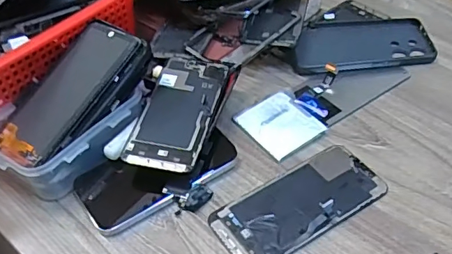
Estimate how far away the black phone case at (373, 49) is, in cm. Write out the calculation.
Edges: (292, 50), (430, 39)
True size ~ 16.7 cm
Size in pixels = sqrt((430 - 292)**2 + (50 - 39)**2) = 138 px
Focal length ~ 470 px
Depth = focal length * true size / size in pixels = 470 * 16.7 / 138 = 56.9 cm
